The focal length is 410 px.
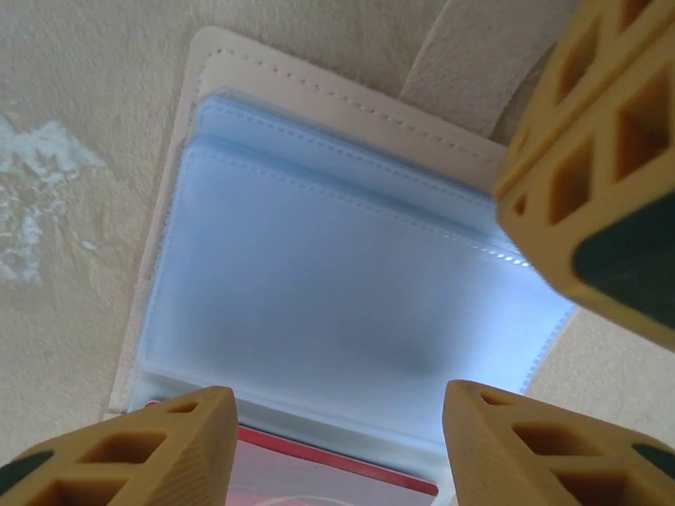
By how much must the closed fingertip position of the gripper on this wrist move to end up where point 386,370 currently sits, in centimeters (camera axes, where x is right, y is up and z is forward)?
(1.3, 0.4, 0.9)

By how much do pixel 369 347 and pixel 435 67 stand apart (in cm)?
6.5

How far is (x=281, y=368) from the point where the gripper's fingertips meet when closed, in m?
0.017

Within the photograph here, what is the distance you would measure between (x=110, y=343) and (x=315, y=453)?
6.3cm

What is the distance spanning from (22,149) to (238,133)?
0.050 meters

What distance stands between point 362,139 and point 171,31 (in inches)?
1.76

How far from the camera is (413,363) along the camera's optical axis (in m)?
0.102

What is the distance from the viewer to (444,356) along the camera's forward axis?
0.102 meters

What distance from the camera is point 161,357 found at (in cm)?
10.1

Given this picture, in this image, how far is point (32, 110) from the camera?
87 millimetres

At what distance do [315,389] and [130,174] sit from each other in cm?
6.8

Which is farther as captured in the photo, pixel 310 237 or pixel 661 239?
pixel 310 237

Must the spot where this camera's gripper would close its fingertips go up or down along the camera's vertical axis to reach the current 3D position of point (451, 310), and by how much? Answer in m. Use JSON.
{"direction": "up", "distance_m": 0.020}

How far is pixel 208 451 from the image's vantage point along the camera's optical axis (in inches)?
2.99

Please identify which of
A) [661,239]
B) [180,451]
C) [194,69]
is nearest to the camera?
[661,239]

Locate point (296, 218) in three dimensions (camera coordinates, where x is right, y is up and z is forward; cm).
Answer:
(-0.8, 0.7, 8.9)

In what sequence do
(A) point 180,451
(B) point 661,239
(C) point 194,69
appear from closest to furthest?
(B) point 661,239 < (A) point 180,451 < (C) point 194,69

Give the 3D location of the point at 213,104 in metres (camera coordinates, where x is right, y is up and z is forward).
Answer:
(-0.024, 0.029, 0.082)

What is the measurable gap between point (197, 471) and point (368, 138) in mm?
73

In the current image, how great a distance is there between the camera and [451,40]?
84mm

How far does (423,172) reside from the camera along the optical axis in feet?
0.294

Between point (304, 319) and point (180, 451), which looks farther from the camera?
point (304, 319)

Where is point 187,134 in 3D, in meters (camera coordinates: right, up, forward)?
(-0.032, 0.025, 0.089)

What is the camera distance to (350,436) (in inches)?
4.49

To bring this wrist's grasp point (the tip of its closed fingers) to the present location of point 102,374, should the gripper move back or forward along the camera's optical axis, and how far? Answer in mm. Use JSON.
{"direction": "forward", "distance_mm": 18}

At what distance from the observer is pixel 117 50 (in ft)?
0.273
